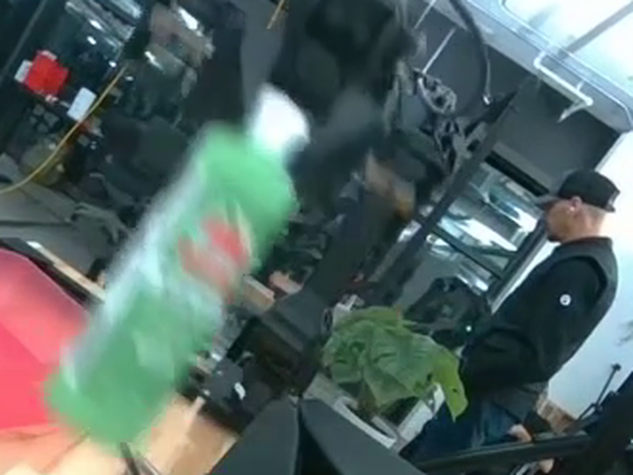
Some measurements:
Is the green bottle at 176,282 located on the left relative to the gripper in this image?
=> yes
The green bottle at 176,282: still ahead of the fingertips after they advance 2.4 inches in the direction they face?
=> yes
